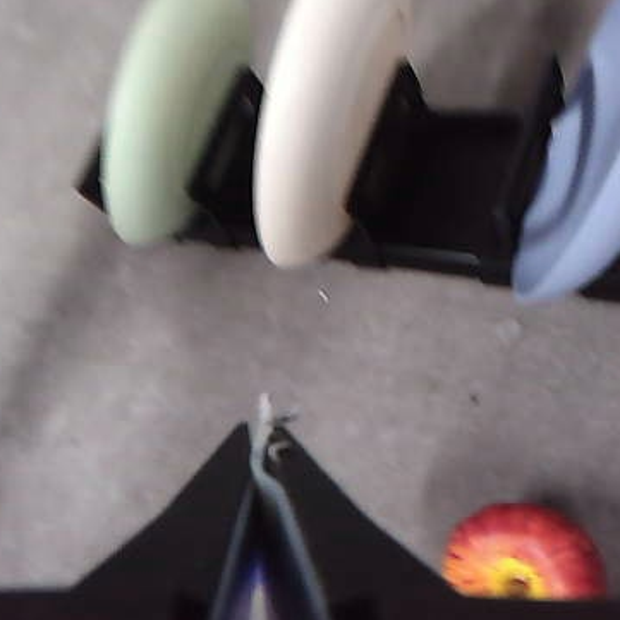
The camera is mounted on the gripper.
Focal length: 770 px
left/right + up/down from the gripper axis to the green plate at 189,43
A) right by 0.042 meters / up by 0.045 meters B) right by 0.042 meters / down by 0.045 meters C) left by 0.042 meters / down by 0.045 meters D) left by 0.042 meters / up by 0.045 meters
D
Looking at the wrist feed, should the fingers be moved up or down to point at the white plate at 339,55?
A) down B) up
B
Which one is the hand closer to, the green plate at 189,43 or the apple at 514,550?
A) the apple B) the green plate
A
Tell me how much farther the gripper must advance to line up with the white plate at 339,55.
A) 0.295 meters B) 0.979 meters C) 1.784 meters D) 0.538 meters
A
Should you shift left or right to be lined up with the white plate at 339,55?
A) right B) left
A
